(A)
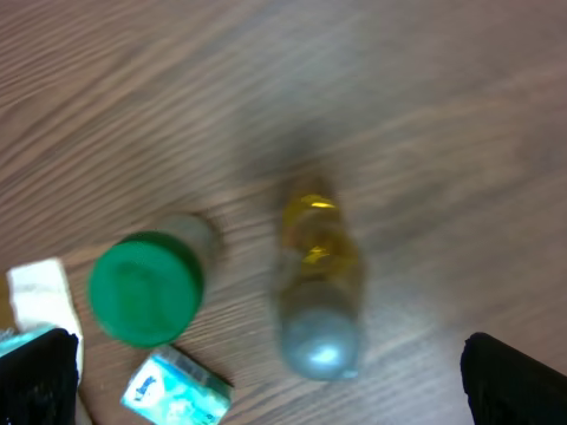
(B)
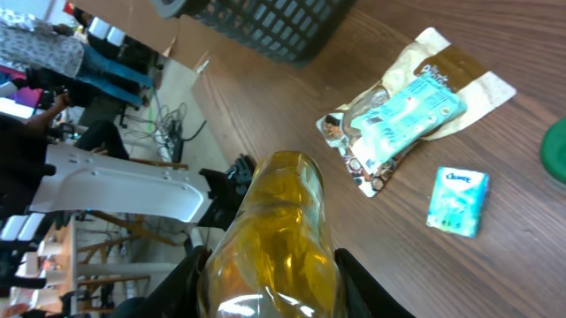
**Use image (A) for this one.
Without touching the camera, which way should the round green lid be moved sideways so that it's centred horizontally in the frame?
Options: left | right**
right

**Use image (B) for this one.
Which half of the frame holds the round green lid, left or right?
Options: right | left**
right

